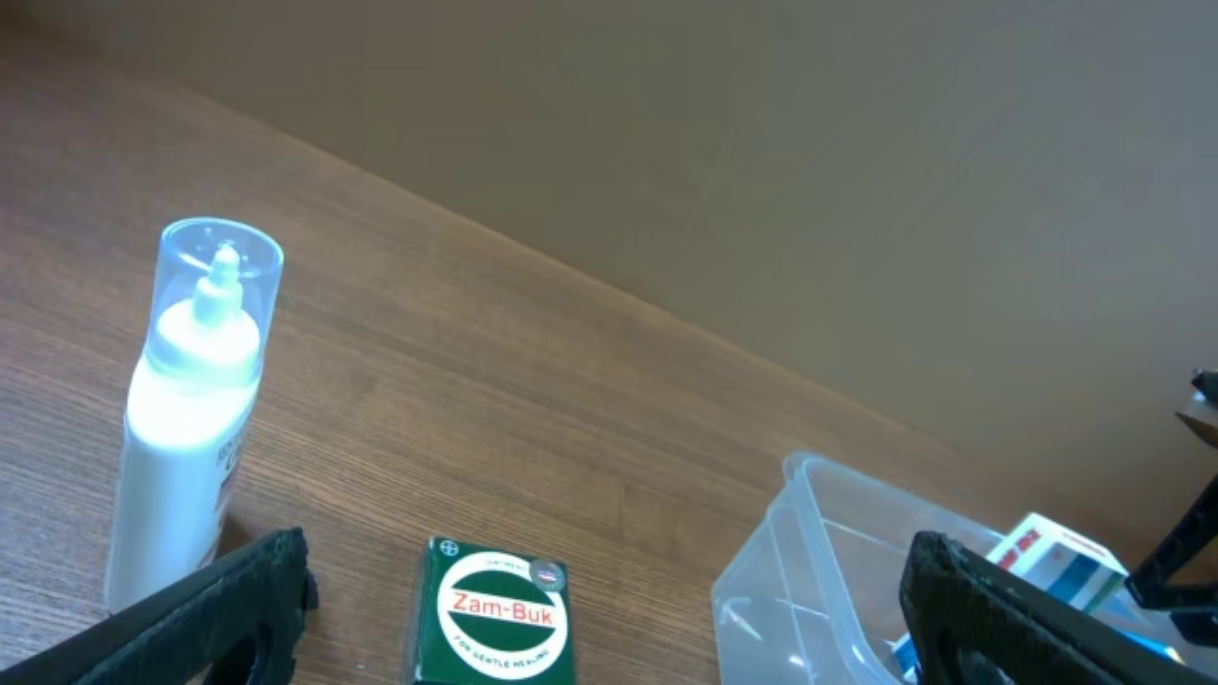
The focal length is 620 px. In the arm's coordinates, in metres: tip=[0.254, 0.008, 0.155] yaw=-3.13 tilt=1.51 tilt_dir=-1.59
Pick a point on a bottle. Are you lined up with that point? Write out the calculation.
Bottle: at (196, 377)
Where the gripper would land if lowered vertically: below the image
Offset right in the image ~ -0.091 m
Offset up in the image ~ 0.066 m
Image right, in the arm's axes = (cos(yaw), sin(yaw)) = (cos(-3.13), sin(-3.13)) = (-1.000, -0.012)
Image up, in the arm's axes = (-sin(yaw), cos(yaw)) = (0.012, -1.000)
Move = offset right * image right + offset up * image up = -0.091 * (-1.000, -0.012) + 0.066 * (0.012, -1.000) = (0.092, -0.065) m
Target = tip + move = (0.254, 0.008) + (0.092, -0.065) = (0.346, -0.057) m
Distance to move = sqrt(0.092**2 + (-0.065)**2) = 0.113 m
Lined up (within 0.02 m)? 0.113 >= 0.02, so no
